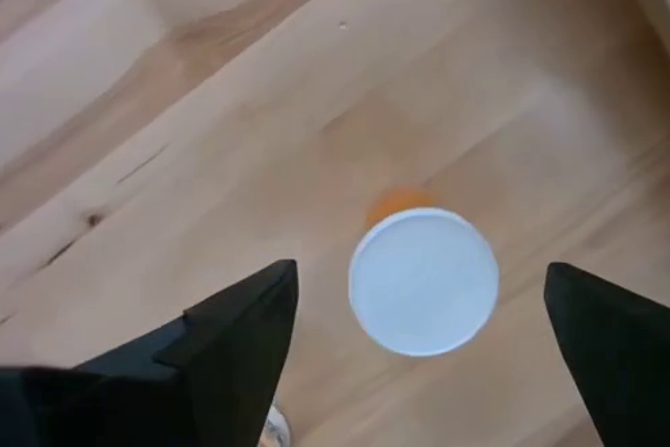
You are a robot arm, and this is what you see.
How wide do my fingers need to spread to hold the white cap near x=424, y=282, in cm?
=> Close to 4.4 cm.
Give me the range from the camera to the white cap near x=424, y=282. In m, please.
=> Roughly 0.128 m from the viewpoint.
